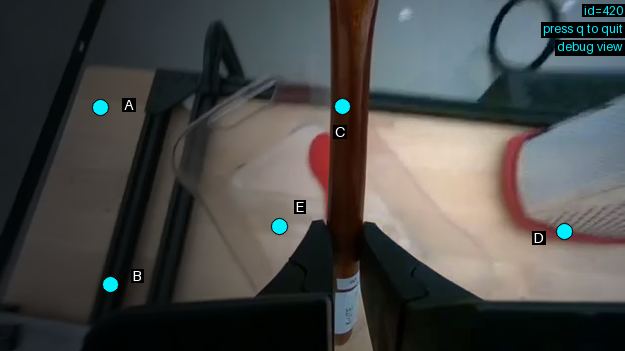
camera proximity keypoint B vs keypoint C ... Keypoint C
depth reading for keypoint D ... 317mm
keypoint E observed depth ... 353mm
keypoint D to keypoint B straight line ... 468mm
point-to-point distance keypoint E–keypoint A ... 269mm
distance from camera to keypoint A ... 387mm
